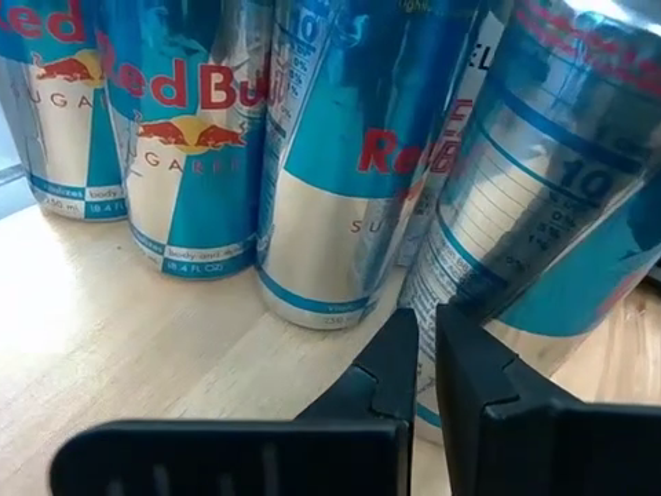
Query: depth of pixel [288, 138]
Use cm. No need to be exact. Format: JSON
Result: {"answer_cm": 12}
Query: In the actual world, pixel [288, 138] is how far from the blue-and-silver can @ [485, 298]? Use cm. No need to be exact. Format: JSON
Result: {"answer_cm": 6}
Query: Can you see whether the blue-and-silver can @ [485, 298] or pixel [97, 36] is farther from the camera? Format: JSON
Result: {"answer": "pixel [97, 36]"}
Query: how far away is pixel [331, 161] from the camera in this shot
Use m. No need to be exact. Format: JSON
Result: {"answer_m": 0.11}
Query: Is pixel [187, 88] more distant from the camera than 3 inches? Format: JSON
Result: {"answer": true}
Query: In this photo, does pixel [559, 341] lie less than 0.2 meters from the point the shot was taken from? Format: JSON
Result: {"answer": true}
